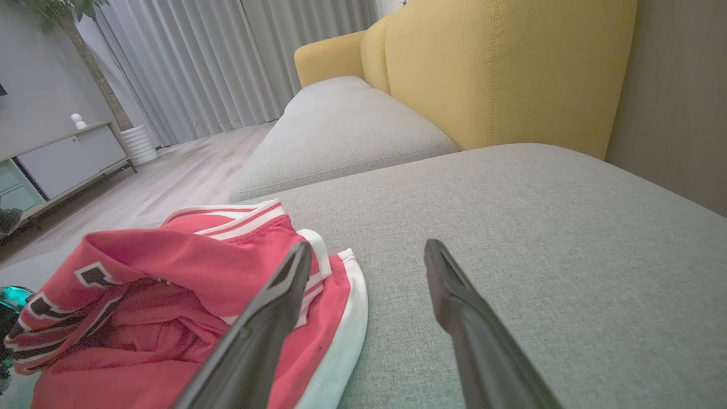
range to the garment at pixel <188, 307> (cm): 18
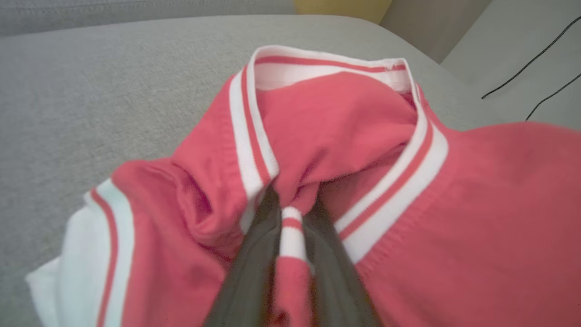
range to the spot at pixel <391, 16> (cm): 68
